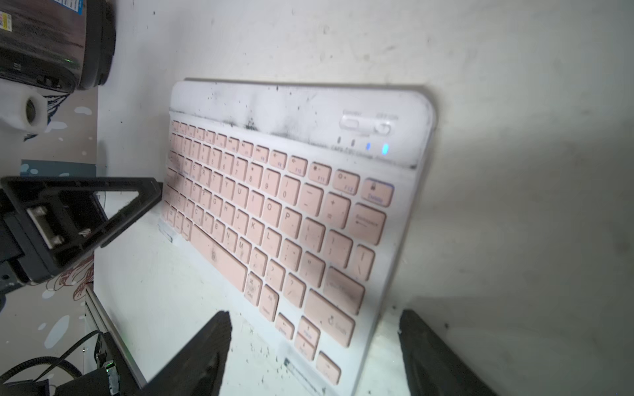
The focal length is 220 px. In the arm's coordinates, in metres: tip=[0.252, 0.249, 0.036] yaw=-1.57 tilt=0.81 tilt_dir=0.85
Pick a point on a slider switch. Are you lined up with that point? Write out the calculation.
Slider switch: at (382, 128)
Going straight down, the gripper lands at: (347, 302)
Offset right in the picture: about 0.020 m
Offset up in the picture: about 0.080 m
Picture right, in the arm's axes = (cos(yaw), sin(yaw)) = (cos(-1.57), sin(-1.57)) = (0.001, -1.000)
Picture up, in the arm's axes = (-sin(yaw), cos(yaw)) = (1.000, 0.001)
Move = offset right * picture right + offset up * picture up = 0.020 * (0.001, -1.000) + 0.080 * (1.000, 0.001) = (0.080, -0.020) m
Goal = tip + move = (0.252, 0.249) + (0.080, -0.020) = (0.332, 0.229) m
Distance to move = sqrt(0.080^2 + (-0.020)^2) = 0.082 m
Lined up (within 0.02 m)? 0.082 >= 0.02, so no
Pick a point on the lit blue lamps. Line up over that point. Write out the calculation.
Lit blue lamps: at (385, 148)
Going straight down, the gripper lands at: (347, 302)
Offset right in the picture: about 0.021 m
Offset up in the picture: about 0.071 m
Picture right, in the arm's axes = (cos(yaw), sin(yaw)) = (cos(-1.57), sin(-1.57)) = (0.001, -1.000)
Picture up, in the arm's axes = (-sin(yaw), cos(yaw)) = (1.000, 0.001)
Move = offset right * picture right + offset up * picture up = 0.021 * (0.001, -1.000) + 0.071 * (1.000, 0.001) = (0.071, -0.021) m
Goal = tip + move = (0.252, 0.249) + (0.071, -0.021) = (0.323, 0.228) m
Distance to move = sqrt(0.071^2 + (-0.021)^2) = 0.074 m
Lined up already (within 0.02 m)? 0.074 >= 0.02, so no
